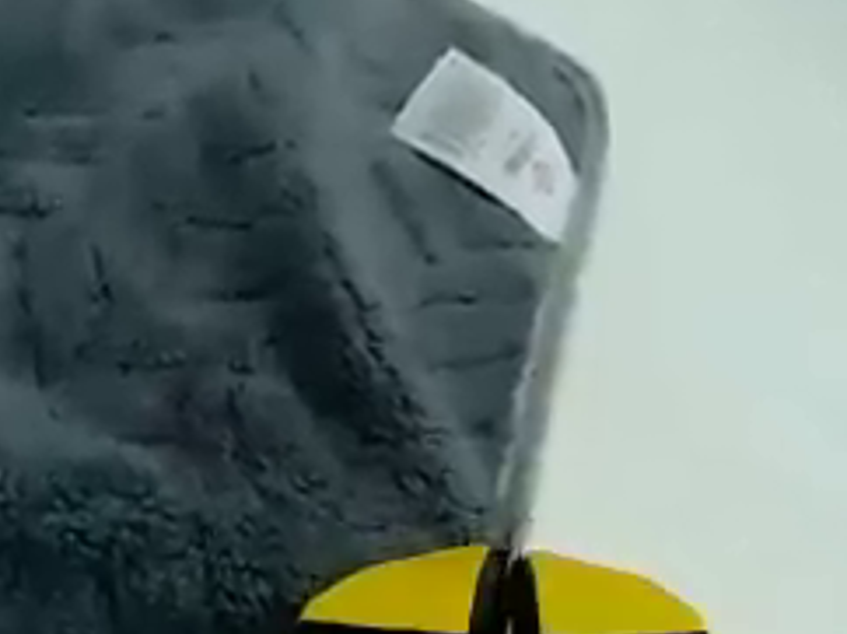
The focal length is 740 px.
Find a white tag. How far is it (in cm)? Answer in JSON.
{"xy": [467, 120], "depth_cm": 19.4}
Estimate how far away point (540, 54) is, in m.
0.235
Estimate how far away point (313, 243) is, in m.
0.143
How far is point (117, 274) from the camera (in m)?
0.122
